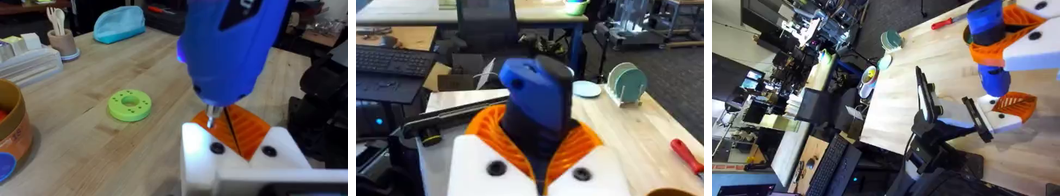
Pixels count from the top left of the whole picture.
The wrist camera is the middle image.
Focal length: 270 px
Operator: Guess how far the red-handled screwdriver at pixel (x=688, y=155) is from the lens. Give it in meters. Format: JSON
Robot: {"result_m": 0.641}
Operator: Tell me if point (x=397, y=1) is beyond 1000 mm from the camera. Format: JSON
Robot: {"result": true}
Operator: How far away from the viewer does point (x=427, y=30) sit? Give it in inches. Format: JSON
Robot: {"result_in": 67.0}
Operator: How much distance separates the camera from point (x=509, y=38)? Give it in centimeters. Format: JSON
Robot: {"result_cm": 192.7}
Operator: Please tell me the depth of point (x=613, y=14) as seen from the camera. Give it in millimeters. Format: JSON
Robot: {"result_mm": 3720}
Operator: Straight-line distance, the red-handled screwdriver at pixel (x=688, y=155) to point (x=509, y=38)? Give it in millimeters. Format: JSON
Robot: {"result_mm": 1505}
